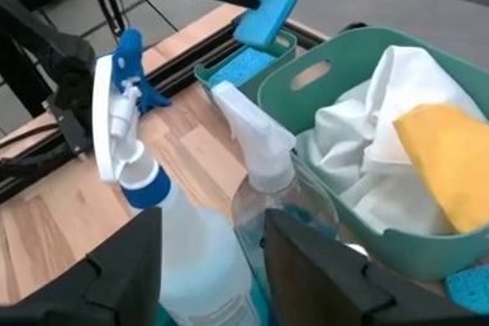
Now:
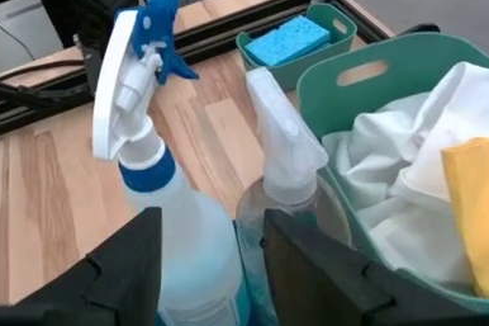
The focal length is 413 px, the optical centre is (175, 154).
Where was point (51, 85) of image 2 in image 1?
[32, 152]
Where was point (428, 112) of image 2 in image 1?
[375, 94]
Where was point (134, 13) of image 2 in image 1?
[110, 56]
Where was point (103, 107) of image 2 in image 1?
[101, 136]
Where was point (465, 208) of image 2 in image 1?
[426, 165]
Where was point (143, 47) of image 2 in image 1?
[123, 83]
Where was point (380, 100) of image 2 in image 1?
[333, 95]
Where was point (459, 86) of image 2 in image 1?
[393, 67]
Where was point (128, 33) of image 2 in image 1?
[108, 73]
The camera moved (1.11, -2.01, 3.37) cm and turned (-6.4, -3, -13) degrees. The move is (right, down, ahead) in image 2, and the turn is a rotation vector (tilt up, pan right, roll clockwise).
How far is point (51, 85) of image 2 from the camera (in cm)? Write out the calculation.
In image 1: (32, 152)
Lens distortion: small
Without the rotation = (32, 152) rotated by (6.4, 3, 13) degrees = (63, 77)
Disparity in x = 63 - 51 = 12 px
Pixels from centre = 63 - 175 = -112 px
Depth = (focal length · move right - pixels from centre · move ahead) / disparity = (413 · 1.11 - (-112) · 3.37) / 12 = (458.43 - (-377.44)) / 12 = 835.87 / 12 = 69.7 cm
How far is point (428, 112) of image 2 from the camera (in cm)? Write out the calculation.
In image 1: (375, 94)
Lens distortion: small
Without the rotation = (375, 94) rotated by (6.4, 3, 13) degrees = (420, 96)
Disparity in y = 96 - 112 = -16 px
Pixels from centre = 96 - 154 = -58 px
Depth = (focal length · move down - pixels from centre · move ahead) / disparity = (413 · (-2.01) - (-58) · 3.37) / (-16) = (-830.13 - (-195.46)) / (-16) = -634.67 / (-16) = 39.7 cm
